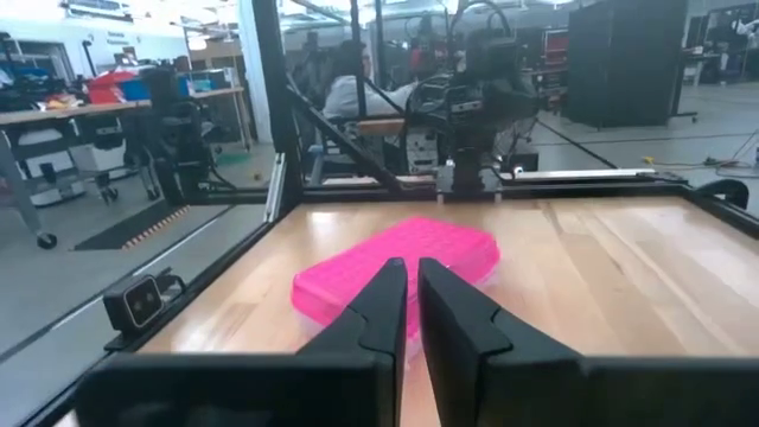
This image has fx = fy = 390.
<question>Along the approach direction, how far must the gripper still advance to reach the box at <457, 242> in centimetres? A rough figure will do. Format: JSON</question>
<answer>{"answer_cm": 29}</answer>
<question>Left or right of the claw is the box at <457, 242>? Format: JSON</question>
<answer>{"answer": "right"}</answer>
